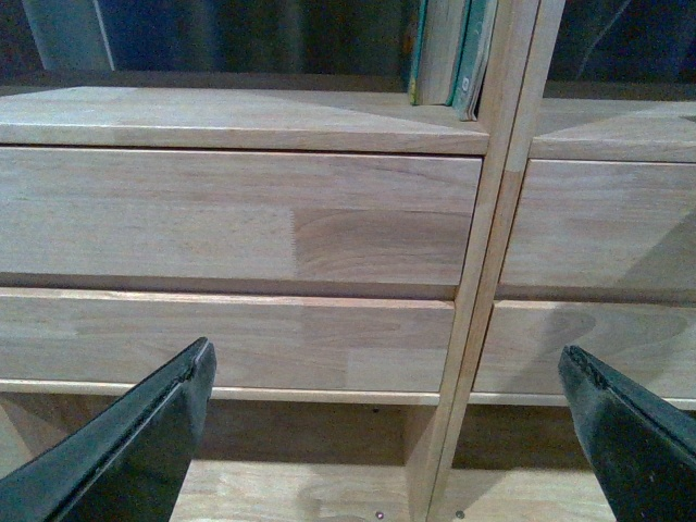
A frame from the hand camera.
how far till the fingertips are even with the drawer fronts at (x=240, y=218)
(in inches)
Something like 11.5 inches.
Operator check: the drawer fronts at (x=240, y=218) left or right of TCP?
Should be left.
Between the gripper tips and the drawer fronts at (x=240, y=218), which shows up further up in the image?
In the image, the drawer fronts at (x=240, y=218) appears further up.
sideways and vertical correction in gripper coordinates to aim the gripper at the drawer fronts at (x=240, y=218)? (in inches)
Go 4.2 inches left and 3.7 inches down.
